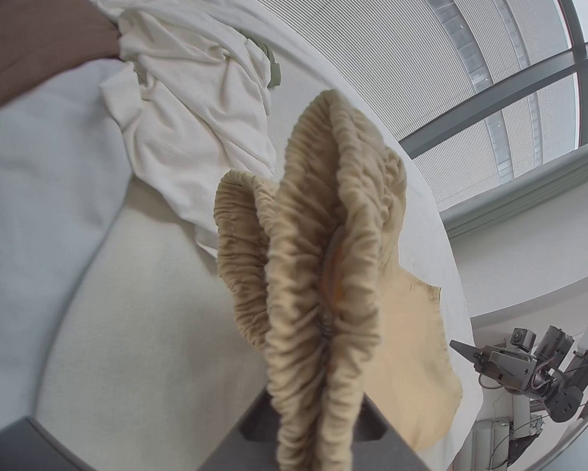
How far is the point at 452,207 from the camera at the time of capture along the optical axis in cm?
145.2

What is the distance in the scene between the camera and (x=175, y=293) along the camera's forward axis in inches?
4.08

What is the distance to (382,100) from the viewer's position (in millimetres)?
1056

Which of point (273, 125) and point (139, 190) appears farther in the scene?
point (273, 125)

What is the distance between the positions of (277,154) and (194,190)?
4.55 inches

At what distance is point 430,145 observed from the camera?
113.0cm

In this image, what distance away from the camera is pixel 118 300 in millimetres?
82

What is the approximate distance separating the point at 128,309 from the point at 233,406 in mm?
77

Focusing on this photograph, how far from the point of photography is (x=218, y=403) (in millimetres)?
89

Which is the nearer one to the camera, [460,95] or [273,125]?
[273,125]

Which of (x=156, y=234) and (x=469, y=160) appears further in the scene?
(x=469, y=160)

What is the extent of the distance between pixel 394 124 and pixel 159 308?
1.50 m

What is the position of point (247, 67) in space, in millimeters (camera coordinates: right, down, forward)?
(-44, -154, 161)

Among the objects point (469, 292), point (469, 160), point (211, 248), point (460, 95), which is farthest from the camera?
point (469, 292)

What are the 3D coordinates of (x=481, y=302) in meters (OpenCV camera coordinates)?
(1.576, 0.539, 1.285)

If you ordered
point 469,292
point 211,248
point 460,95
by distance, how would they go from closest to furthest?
1. point 211,248
2. point 460,95
3. point 469,292

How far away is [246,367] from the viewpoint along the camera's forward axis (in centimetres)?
11.0

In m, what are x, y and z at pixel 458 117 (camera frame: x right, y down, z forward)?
(0.993, -0.758, 0.966)

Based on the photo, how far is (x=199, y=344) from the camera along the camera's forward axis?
9.9cm

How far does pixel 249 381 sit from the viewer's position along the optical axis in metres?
0.11

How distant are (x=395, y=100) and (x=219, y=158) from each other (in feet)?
4.42

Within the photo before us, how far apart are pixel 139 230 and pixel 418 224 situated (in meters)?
0.61
